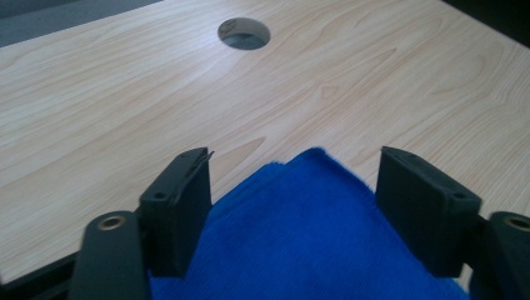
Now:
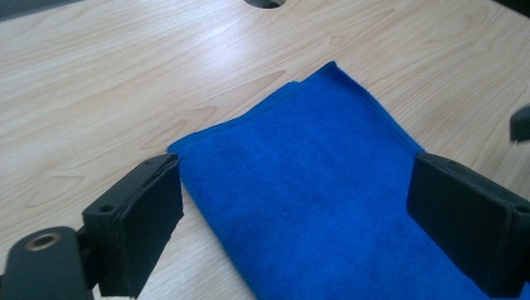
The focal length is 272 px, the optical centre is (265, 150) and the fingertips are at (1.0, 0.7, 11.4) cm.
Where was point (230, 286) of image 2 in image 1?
out of view
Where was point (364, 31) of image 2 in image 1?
[362, 80]
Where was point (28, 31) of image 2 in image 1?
out of view
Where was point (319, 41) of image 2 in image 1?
[308, 94]
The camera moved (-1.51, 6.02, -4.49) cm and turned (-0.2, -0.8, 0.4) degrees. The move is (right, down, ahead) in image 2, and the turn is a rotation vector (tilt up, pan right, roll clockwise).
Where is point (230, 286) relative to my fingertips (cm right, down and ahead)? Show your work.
Same point in image 1: out of view, so can't triangulate
Depth: about 14.4 cm
Right of the camera = (x - centre x) * depth / focal length = (230 - 265) * 14.4 / 272 = -1.9 cm
Down from the camera = (y - centre y) * depth / focal length = (286 - 150) * 14.4 / 272 = 7.2 cm
Offset = (right, down, depth) - fingertips = (-1.9, 7.2, 14.4) - (1.0, 0.7, 11.4) = (-2.9, 6.5, 3.0) cm
Between the fingers? no
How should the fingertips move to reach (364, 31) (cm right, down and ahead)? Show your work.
Same point in image 1: (362, 80)
Lens distortion: small
Corrected for the turn = (362, 80) rotated by (0.2, 0.8, -0.4) degrees = (366, 78)
Disparity in y = 78 - 31 = 47 px
Pixels from centre = 78 - 150 = -72 px
Depth = (focal length * move down - pixels from centre * move ahead) / disparity = (272 * 6.02 - (-72) * (-4.49)) / 47 = (1637.44 - 323.28) / 47 = 1314.16 / 47 = 28.0 cm
Right of the camera = (x - centre x) * depth / focal length = (364 - 265) * 28.0 / 272 = 10.2 cm
Down from the camera = (y - centre y) * depth / focal length = (31 - 150) * 28.0 / 272 = -12.2 cm
Offset = (right, down, depth) - fingertips = (10.2, -12.2, 28.0) - (1.0, 0.7, 11.4) = (9.2, -12.9, 16.6) cm
Between the fingers? no
